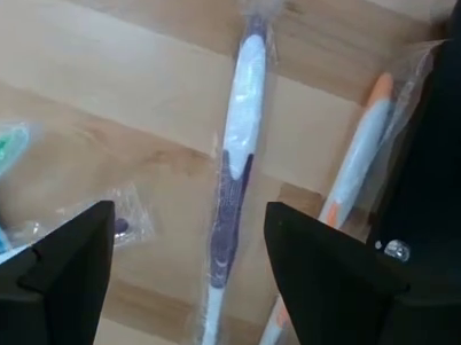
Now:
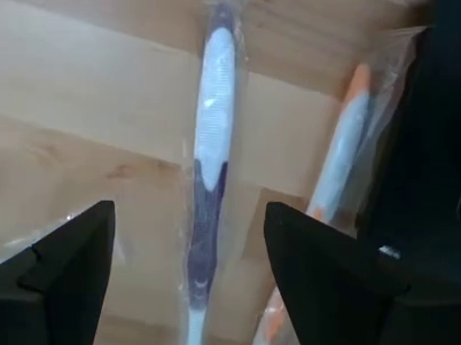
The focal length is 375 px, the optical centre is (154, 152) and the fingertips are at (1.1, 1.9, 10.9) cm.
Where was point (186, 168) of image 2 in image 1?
[215, 158]
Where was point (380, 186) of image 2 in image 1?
[393, 185]
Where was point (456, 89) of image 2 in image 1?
out of view
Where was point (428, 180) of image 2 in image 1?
[440, 183]
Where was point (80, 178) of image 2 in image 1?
[122, 160]
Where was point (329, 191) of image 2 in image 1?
[346, 189]
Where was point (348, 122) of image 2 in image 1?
[367, 125]
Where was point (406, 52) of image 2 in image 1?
[424, 63]
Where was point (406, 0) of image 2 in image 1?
[431, 18]
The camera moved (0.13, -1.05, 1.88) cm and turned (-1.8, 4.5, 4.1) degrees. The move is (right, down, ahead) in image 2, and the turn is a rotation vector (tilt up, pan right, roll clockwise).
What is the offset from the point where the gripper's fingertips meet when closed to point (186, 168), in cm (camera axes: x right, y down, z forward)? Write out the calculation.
Same point in image 1: (215, 158)
Lens distortion: small
With the camera's turn undone = (215, 158) rotated by (1.8, -4.5, -4.1) degrees = (185, 143)
Disparity in y = 143 - 168 = -25 px
Pixels from centre = 143 - 152 = -9 px
Depth = (focal length * move down - pixels from centre * move ahead) / disparity = (375 * (-1.05) - (-9) * 1.88) / (-25) = (-393.75 - (-16.92)) / (-25) = -376.83 / (-25) = 15.1 cm
Right of the camera = (x - centre x) * depth / focal length = (186 - 154) * 15.1 / 375 = 1.3 cm
Down from the camera = (y - centre y) * depth / focal length = (168 - 152) * 15.1 / 375 = 0.6 cm
From the fingertips = (right, down, depth) - fingertips = (1.3, 0.6, 15.1) - (1.1, 1.9, 10.9) = (0.2, -1.3, 4.2) cm
Between the fingers? no
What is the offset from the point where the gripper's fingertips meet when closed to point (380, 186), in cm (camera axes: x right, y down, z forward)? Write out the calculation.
Same point in image 1: (393, 185)
Lens distortion: small
With the camera's turn undone = (393, 185) rotated by (1.8, -4.5, -4.1) degrees = (354, 157)
Disparity in y = 157 - 186 = -29 px
Pixels from centre = 157 - 152 = 5 px
Depth = (focal length * move down - pixels from centre * move ahead) / disparity = (375 * (-1.05) - 5 * 1.88) / (-29) = (-393.75 - 9.4) / (-29) = -403.15 / (-29) = 13.9 cm
Right of the camera = (x - centre x) * depth / focal length = (380 - 154) * 13.9 / 375 = 8.4 cm
Down from the camera = (y - centre y) * depth / focal length = (186 - 152) * 13.9 / 375 = 1.3 cm
From the fingertips = (right, down, depth) - fingertips = (8.4, 1.3, 13.9) - (1.1, 1.9, 10.9) = (7.3, -0.6, 3.0) cm
Between the fingers? no
